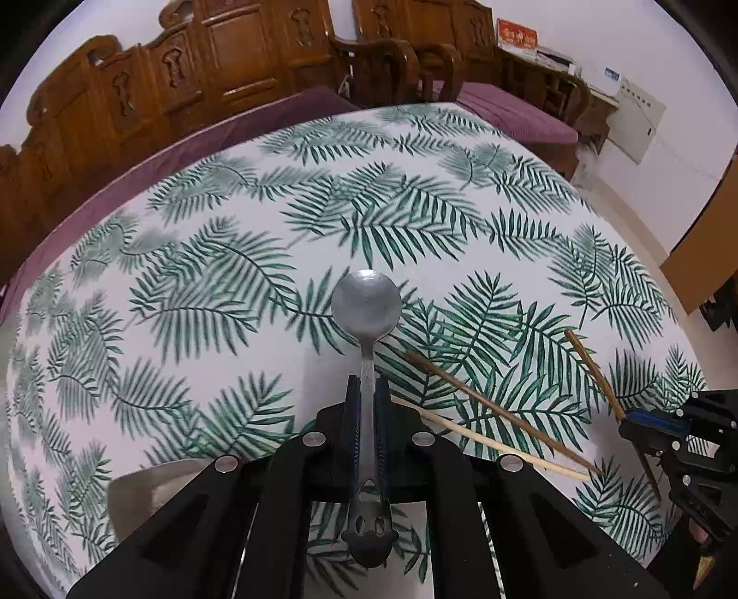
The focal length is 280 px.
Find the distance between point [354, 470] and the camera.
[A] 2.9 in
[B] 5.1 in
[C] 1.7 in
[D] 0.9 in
[A] 2.9 in
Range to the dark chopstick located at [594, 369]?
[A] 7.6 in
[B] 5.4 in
[A] 7.6 in
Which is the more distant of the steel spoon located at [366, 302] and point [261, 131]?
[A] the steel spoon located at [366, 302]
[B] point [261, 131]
[B] point [261, 131]
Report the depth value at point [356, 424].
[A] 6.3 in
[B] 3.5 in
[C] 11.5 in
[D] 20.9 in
[B] 3.5 in
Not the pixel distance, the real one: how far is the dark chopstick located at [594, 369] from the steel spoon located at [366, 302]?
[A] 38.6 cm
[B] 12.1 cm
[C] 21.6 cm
[C] 21.6 cm
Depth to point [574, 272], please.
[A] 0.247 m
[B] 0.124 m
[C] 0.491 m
[A] 0.247 m
